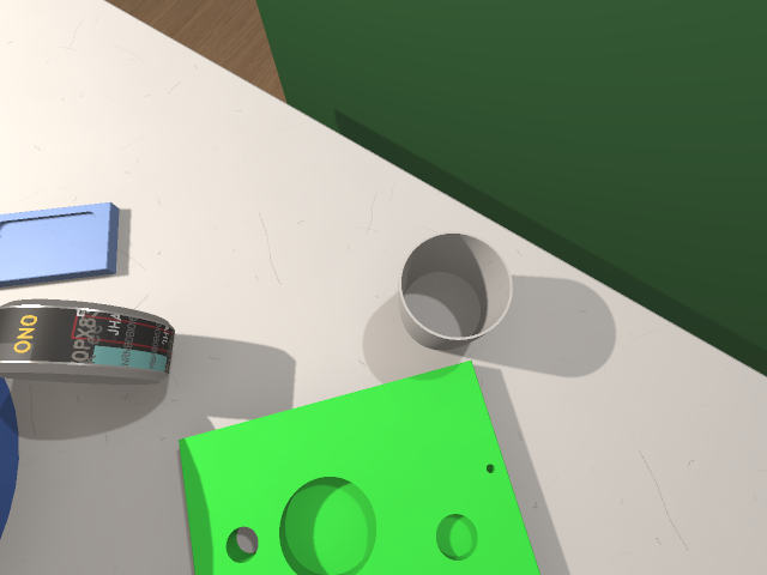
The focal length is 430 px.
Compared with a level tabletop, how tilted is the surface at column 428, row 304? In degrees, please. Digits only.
0
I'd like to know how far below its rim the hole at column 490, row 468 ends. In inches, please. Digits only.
0.3
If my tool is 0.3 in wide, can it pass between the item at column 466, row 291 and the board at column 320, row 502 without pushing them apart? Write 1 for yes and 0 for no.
1
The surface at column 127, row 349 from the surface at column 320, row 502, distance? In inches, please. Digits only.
5.4
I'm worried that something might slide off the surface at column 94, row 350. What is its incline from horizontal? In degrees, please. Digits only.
38
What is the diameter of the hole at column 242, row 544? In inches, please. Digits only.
0.7
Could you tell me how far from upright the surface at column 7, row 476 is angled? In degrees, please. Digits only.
3
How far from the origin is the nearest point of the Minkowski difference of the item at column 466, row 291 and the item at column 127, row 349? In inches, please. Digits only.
5.2
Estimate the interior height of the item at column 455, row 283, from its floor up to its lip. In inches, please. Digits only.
2.3
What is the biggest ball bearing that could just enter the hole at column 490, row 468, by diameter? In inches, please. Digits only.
0.2
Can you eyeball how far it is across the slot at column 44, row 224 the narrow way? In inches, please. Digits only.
0.5
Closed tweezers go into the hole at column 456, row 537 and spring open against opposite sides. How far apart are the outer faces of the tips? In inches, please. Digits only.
0.9
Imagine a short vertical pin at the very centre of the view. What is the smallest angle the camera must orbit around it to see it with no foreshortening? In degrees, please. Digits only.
73
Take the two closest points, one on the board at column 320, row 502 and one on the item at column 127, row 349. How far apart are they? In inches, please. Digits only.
1.4
